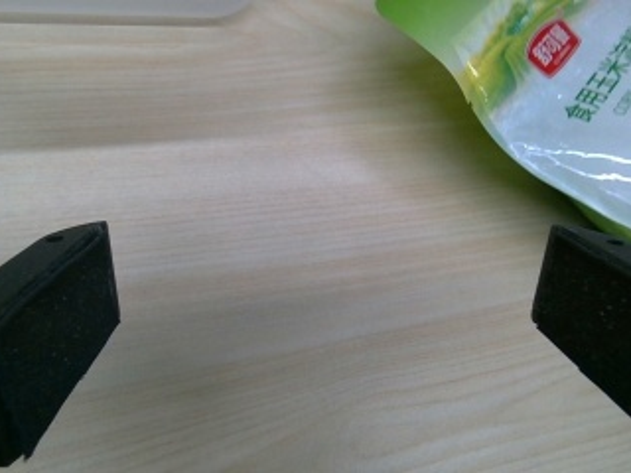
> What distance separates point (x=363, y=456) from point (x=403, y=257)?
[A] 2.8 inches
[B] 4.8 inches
[A] 2.8 inches
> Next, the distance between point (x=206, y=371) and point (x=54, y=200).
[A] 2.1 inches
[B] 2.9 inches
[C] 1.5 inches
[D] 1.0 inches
[B] 2.9 inches
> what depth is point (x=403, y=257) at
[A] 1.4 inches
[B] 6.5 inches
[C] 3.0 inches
[B] 6.5 inches
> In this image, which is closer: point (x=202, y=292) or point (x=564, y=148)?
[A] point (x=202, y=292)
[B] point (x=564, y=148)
[A] point (x=202, y=292)
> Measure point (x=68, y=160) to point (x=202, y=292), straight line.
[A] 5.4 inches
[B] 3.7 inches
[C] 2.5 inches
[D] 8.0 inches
[C] 2.5 inches
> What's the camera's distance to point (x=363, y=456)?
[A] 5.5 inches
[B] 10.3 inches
[A] 5.5 inches
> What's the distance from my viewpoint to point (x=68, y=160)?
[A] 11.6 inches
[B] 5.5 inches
[B] 5.5 inches
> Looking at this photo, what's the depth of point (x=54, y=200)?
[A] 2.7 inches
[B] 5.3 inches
[B] 5.3 inches
